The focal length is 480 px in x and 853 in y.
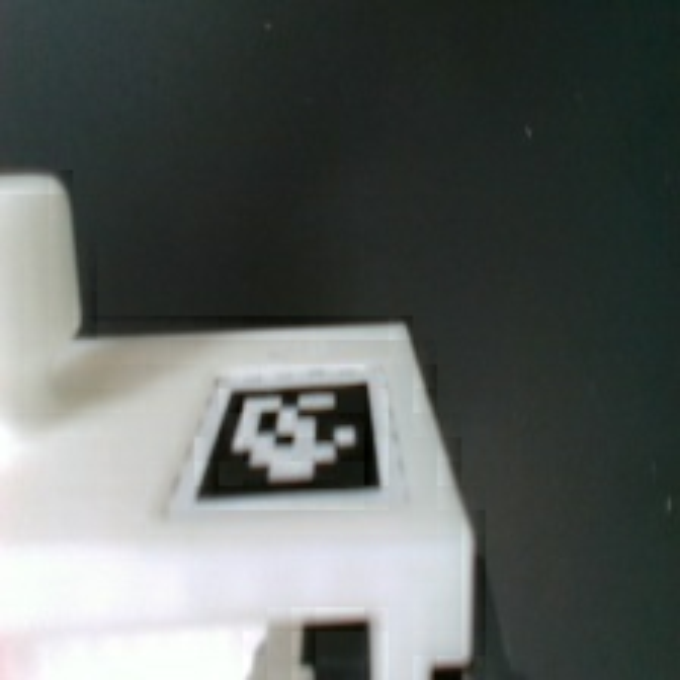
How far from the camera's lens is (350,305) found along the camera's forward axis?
136 mm

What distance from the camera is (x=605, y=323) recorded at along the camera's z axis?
0.14m

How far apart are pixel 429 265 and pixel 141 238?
0.08 meters

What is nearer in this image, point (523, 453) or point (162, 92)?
point (162, 92)

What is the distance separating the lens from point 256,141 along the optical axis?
0.13 meters

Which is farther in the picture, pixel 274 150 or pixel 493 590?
pixel 493 590

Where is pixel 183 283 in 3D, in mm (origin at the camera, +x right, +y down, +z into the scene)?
(-44, -8, 131)

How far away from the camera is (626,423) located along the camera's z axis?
0.15 meters

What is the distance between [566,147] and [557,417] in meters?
0.04

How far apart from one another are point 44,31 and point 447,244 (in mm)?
108

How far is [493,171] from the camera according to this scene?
13.2cm

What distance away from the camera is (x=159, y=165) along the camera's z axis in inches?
4.93

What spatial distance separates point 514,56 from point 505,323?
4.2 centimetres

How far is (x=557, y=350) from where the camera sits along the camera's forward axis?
0.468 feet

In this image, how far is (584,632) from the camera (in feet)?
0.53

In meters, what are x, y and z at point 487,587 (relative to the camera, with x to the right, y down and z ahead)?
(0.046, 0.046, 0.155)

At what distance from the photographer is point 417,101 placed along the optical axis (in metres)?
0.13

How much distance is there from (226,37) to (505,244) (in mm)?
82

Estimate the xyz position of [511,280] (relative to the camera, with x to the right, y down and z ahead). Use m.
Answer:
(0.048, -0.009, 0.138)

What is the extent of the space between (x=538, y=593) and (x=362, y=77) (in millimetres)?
108
